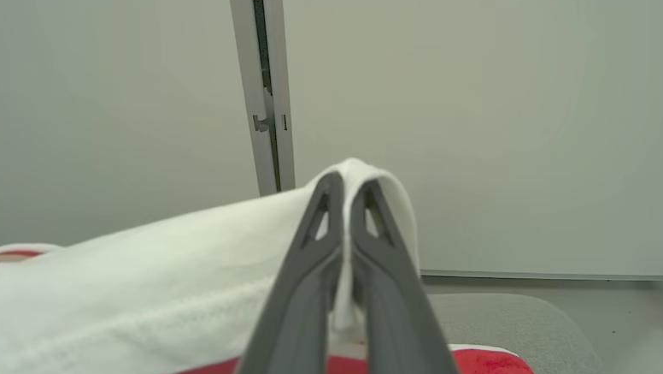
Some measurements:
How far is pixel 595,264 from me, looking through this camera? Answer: 109.0 cm.
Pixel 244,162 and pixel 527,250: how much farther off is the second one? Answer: 17.6 cm.
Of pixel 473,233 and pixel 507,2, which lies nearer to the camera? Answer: Pixel 507,2.
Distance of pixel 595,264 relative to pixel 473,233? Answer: 36.0 cm.
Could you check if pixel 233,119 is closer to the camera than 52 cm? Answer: No.
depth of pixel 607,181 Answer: 92.6 cm.
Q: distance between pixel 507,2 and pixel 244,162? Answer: 57.6 cm.
